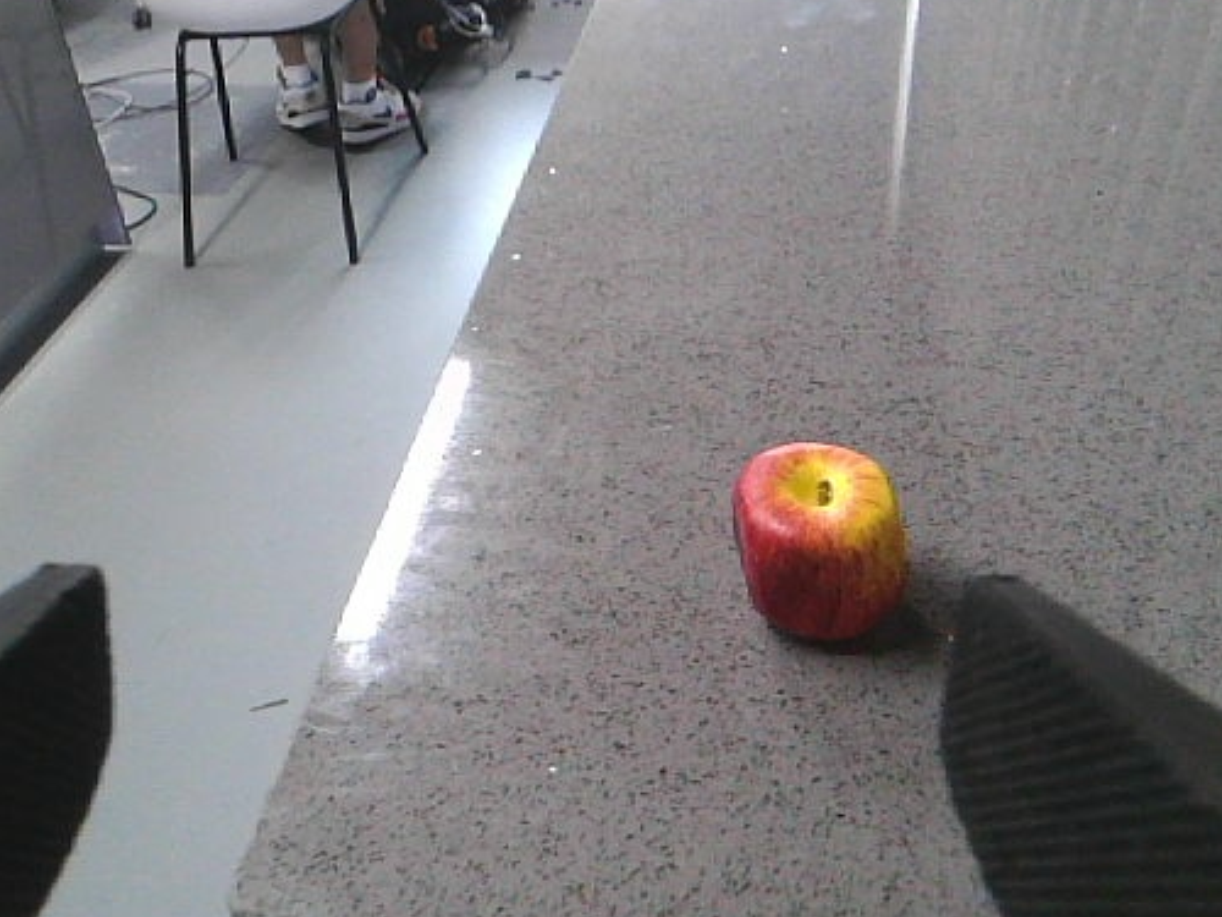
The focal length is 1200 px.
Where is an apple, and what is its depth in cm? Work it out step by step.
Position in the image: (817, 509)
Endpoints: (797, 443), (845, 636)
Apparent size = √((845 − 797)² + (636 − 443)²) = 199 px
Actual size ≈ 7.6 cm
Distance = focal length × actual size / apparent size = 1200 × 7.6 / 199 = 45.8 cm
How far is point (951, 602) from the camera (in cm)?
49.6
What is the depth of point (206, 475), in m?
1.913
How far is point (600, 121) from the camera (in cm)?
91.4
